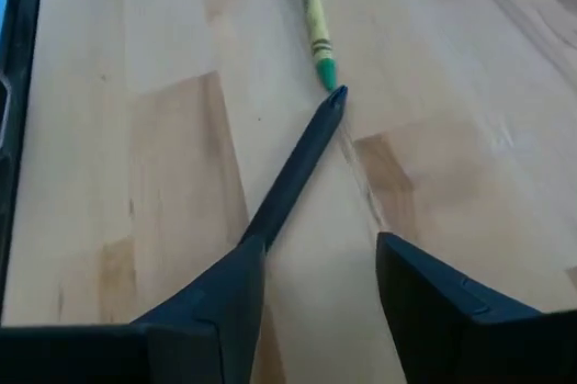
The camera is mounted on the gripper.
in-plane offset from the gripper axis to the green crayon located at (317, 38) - Right 0.4 cm, up 6.2 cm.
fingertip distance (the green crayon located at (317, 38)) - 9.5 cm.
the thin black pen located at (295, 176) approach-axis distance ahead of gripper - 2.6 cm.
